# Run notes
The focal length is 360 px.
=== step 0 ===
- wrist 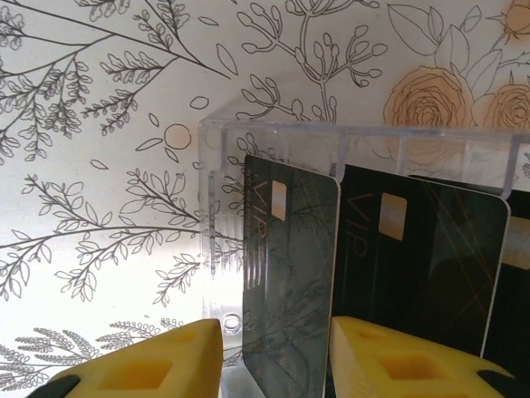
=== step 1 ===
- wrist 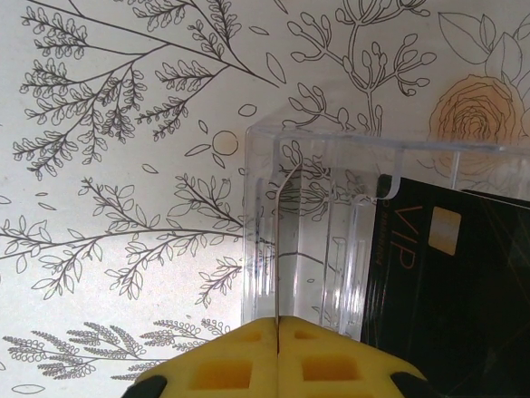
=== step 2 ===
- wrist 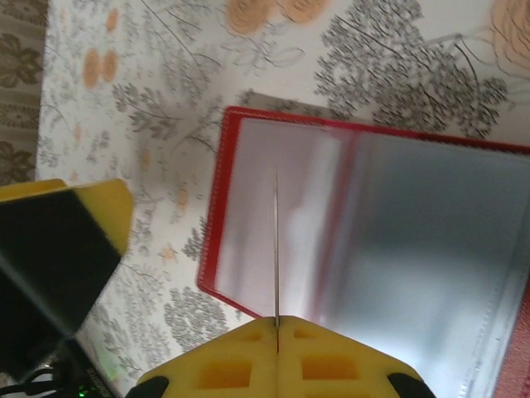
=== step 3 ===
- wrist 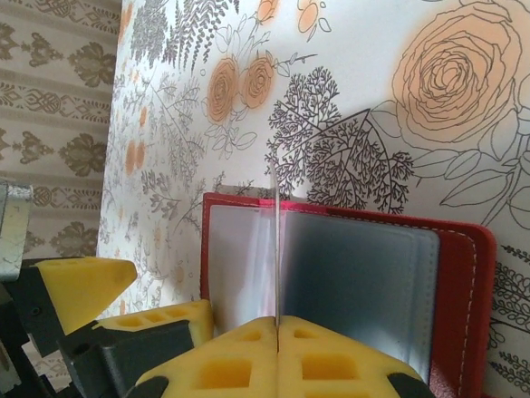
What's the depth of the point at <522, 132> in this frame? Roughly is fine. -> Around 3 in.
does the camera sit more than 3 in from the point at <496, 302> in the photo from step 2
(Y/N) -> Y.
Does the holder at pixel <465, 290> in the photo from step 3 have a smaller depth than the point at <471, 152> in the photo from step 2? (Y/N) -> Y.
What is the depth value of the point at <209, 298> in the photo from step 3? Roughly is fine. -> Around 7 in.
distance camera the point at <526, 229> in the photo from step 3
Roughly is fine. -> Around 3 in.
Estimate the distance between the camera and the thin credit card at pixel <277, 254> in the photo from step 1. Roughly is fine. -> Around 5 in.
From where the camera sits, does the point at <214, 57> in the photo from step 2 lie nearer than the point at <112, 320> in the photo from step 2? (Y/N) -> Y.
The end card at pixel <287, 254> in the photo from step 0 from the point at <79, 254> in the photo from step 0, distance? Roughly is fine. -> Around 3 in.
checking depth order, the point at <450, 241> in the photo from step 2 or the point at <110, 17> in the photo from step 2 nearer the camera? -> The point at <450, 241> in the photo from step 2.
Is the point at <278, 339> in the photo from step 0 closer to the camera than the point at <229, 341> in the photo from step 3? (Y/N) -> N.
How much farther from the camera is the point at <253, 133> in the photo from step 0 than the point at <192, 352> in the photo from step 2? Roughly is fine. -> 2 in.
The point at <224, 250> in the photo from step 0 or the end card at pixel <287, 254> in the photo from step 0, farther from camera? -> The point at <224, 250> in the photo from step 0.
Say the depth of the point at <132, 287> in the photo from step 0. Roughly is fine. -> Around 5 in.
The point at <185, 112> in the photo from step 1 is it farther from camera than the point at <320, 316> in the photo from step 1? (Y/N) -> N.
